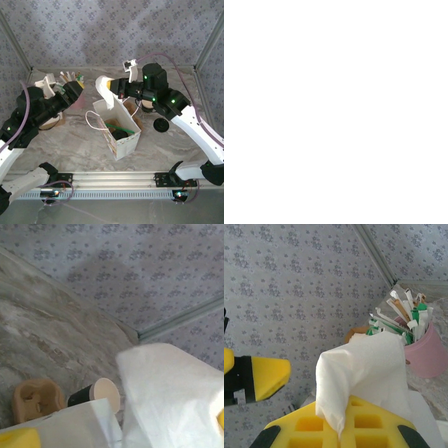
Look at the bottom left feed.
Operator: How far does the napkin @ (176, 424) sit to either side of the jaws? (in inches)
Robot: Just about 1 inch right.
Operator: How far must the fingertips go to be at the dark-walled cup @ (92, 394)? (in inches)
Robot: 17 inches away.
Operator: From the fingertips, how far forward (along the gripper axis) is the napkin @ (176, 424)? (in inches)
Robot: Close to 3 inches.
